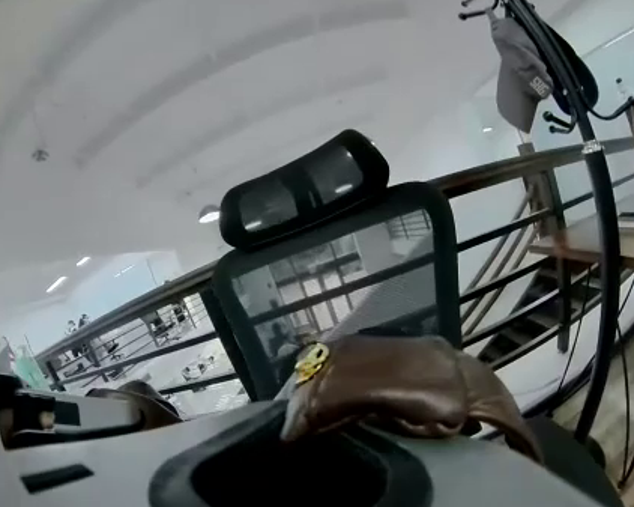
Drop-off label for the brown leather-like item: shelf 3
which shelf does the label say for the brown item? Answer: Shelf 3
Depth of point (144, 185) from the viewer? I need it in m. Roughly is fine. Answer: 3.7
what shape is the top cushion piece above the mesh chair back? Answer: It's a wide, rounded rectangle with a slight curve.
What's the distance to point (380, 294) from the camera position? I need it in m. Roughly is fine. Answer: 0.4
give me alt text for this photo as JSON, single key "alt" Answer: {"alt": "Tilted view of a black mesh office chair by a railing, with a brown leather-like item in front and caps hanging on a black stand"}
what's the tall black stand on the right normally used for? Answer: It's normally used for hanging up hats, coats and similar items.
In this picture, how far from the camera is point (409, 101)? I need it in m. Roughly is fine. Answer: 3.5
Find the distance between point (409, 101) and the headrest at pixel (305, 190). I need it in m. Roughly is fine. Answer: 4.2
